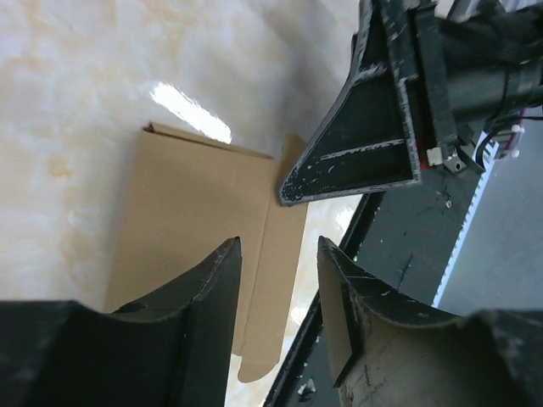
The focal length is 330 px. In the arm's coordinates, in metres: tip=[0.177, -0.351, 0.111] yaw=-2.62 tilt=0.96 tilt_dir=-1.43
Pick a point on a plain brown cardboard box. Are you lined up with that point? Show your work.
Plain brown cardboard box: pixel (200, 191)
Going straight down, the gripper lands at: (219, 231)
Error right in the picture ≈ -0.014 m
Error up in the picture ≈ 0.028 m
Picture right, in the arm's axes = (cos(yaw), sin(yaw)) = (cos(-2.62), sin(-2.62)) = (-0.867, -0.498)
Picture up, in the arm's axes = (-sin(yaw), cos(yaw)) = (0.498, -0.867)
Move = error right × picture right + error up × picture up = -0.014 × (-0.867, -0.498) + 0.028 × (0.498, -0.867) = (0.026, -0.017) m
New position = tip + move = (0.177, -0.351) + (0.026, -0.017) = (0.203, -0.368) m
Length of the move = √(0.026² + (-0.017)²) = 0.031 m
Lined up (within 0.02 m)? 0.031 ≥ 0.02, so no
